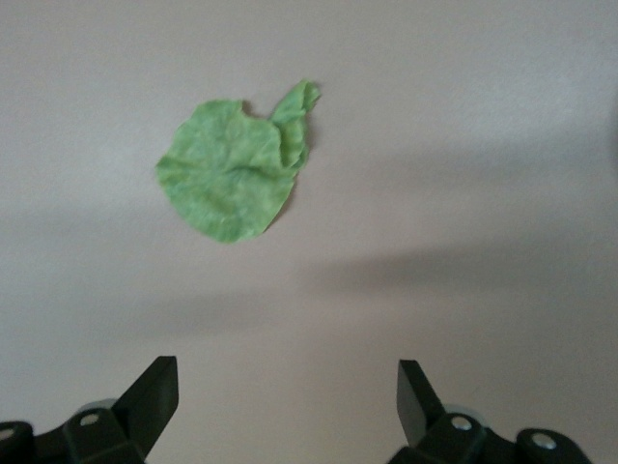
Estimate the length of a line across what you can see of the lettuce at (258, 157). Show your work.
Real size: about 9.9 cm
Opposite edges: (189, 117), (296, 180)
Size in pixels = sqrt((296 - 189)^2 + (180 - 117)^2) = 124 px
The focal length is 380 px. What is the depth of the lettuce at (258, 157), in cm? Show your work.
Distance from the camera = focal length * real size / size in pixels = 380 * 9.9 / 124 = 30.3 cm
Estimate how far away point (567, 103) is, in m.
0.28
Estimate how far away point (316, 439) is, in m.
0.35
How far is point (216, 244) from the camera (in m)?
0.32
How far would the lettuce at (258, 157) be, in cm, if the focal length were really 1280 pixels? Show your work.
Distance from the camera = focal length * real size / size in pixels = 1280 * 9.9 / 124 = 102.2 cm
